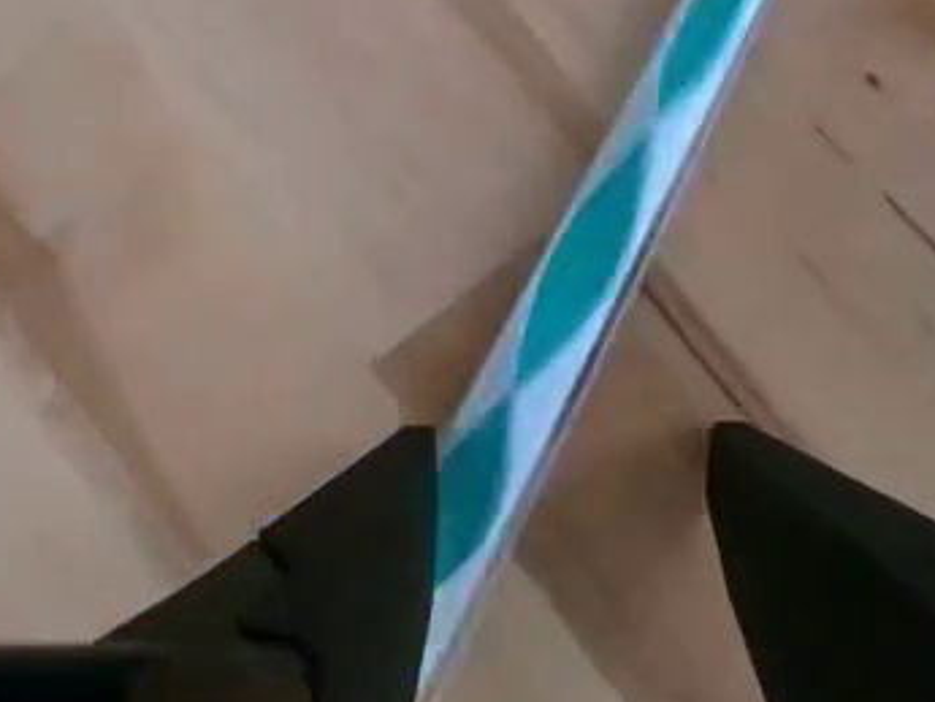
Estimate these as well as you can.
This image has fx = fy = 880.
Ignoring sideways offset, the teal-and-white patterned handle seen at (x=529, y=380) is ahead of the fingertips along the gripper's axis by 6 millimetres.
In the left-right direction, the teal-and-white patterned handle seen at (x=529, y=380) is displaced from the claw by 7 millimetres to the left.
